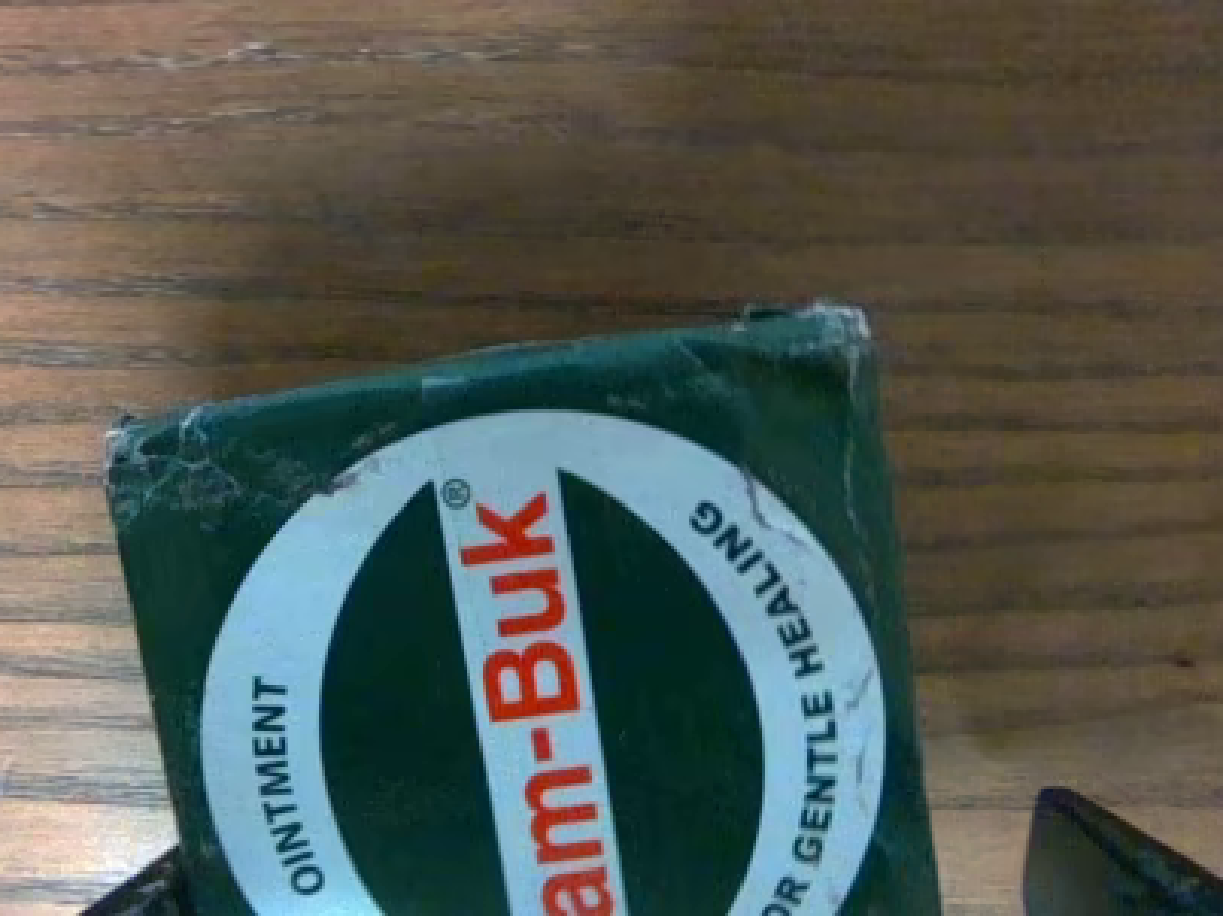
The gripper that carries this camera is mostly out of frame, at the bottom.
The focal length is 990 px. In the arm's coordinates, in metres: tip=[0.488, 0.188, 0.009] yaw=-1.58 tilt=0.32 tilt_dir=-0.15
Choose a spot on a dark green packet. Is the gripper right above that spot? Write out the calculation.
Dark green packet: pixel (511, 565)
Spot straight below the gripper: (605, 902)
Offset right in the image ≈ -0.008 m
Offset up in the image ≈ 0.035 m
Image right, in the arm's axes = (cos(yaw), sin(yaw)) = (cos(-1.58), sin(-1.58)) = (-0.009, -1.000)
Image up, in the arm's axes = (-sin(yaw), cos(yaw)) = (1.000, -0.009)
Move = offset right × image right + offset up × image up = -0.008 × (-0.009, -1.000) + 0.035 × (1.000, -0.009) = (0.035, 0.008) m
Goal = tip + move = (0.488, 0.188) + (0.035, 0.008) = (0.523, 0.196) m
Distance to move = √(0.035² + 0.008²) = 0.036 m
Lined up (within 0.02 m)? 0.036 ≥ 0.02, so no
